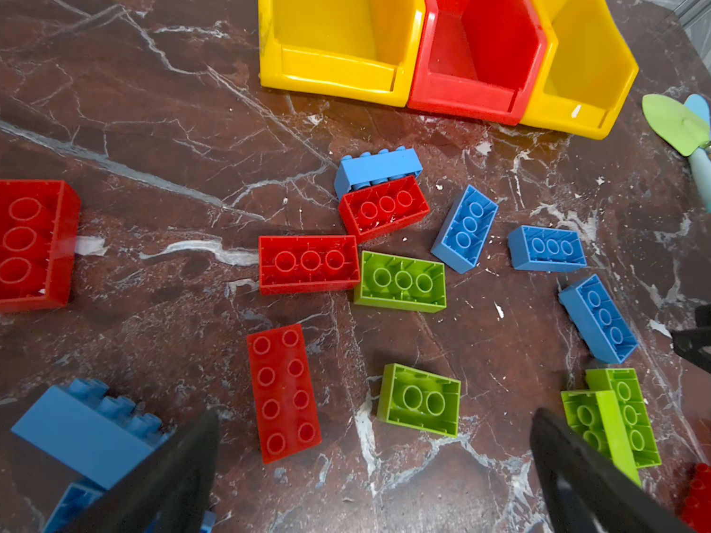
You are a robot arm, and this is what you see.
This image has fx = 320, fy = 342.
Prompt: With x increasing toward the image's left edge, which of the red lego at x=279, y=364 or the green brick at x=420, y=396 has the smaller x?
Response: The green brick.

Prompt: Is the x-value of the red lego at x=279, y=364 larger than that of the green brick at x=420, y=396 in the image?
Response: No.

